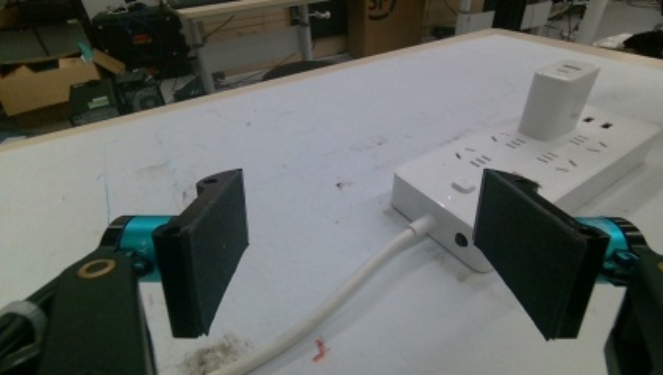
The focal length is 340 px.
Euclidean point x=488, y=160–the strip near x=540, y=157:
38mm
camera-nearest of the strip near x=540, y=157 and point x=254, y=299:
point x=254, y=299
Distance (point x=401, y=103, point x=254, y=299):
292mm
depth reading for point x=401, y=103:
402mm
